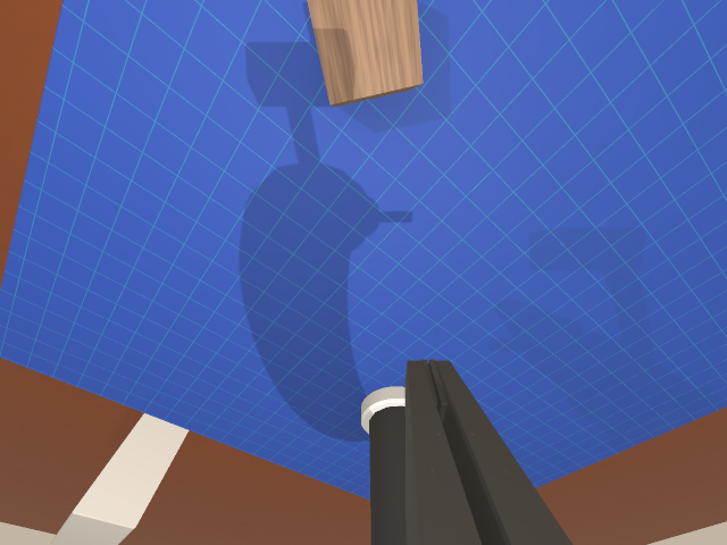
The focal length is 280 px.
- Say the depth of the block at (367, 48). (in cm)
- 14.4 centimeters.
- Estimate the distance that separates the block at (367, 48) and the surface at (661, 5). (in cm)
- 19.4 centimeters.
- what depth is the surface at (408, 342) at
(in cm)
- 31.5 centimeters.
